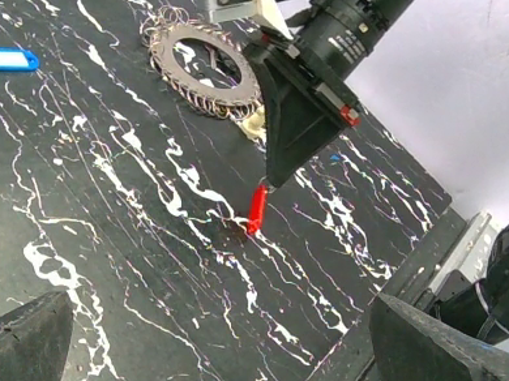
Knock the red key at (257, 208) into the blue key at (8, 56): which way does the blue key at (8, 56) go on camera, right or left?
[1] right
[2] left
2
Sweeping your gaze from the left side of the picture, which of the blue key at (8, 56) or the red key at (257, 208) would you notice later?
[1] the red key
[2] the blue key
1
In a y-up frame laid over the photo, is the y component of the offset vector from the blue key at (8, 56) toward the red key at (257, 208) negative or positive?
[1] positive
[2] negative
2
